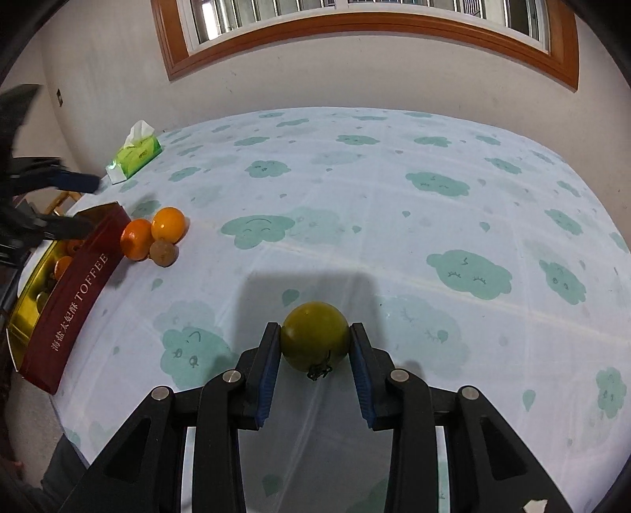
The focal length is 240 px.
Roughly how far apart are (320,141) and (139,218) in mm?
286

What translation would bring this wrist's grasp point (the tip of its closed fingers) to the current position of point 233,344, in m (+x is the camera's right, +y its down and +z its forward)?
(-0.051, 0.010, 0.010)

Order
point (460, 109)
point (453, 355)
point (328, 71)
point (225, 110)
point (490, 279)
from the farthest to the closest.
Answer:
point (225, 110), point (328, 71), point (460, 109), point (490, 279), point (453, 355)

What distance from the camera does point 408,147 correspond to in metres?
0.291

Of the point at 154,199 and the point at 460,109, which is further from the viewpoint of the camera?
the point at 460,109

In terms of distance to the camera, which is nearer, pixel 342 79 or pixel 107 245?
pixel 107 245

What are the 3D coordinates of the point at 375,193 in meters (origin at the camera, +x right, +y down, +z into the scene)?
(0.059, -0.073, 0.223)

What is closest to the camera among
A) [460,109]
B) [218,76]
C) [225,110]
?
[460,109]

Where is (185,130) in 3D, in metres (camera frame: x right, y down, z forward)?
(-0.408, -0.437, 0.593)

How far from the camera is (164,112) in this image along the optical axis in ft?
2.707

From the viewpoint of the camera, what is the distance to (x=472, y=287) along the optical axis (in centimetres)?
14.2

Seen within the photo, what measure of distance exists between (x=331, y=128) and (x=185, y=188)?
0.831ft

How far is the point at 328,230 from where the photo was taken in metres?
0.195

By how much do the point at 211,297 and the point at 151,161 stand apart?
51.4cm

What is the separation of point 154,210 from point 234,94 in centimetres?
71.9

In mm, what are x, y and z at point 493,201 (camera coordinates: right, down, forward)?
(190, -71, 200)

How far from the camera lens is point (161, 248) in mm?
182

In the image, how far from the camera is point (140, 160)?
42.0 cm

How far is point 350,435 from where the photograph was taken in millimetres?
99

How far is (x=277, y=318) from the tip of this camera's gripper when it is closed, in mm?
31

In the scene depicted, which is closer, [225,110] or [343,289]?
[343,289]

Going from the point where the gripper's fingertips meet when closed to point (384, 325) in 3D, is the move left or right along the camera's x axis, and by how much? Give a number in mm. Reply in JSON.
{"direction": "right", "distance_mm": 40}

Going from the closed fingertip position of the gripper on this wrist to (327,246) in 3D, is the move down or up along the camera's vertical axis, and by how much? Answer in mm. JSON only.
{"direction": "up", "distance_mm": 53}

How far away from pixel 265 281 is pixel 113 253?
195 millimetres

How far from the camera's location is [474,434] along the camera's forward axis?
0.044 m

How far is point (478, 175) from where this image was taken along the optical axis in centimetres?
23.5

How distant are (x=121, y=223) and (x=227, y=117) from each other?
524mm
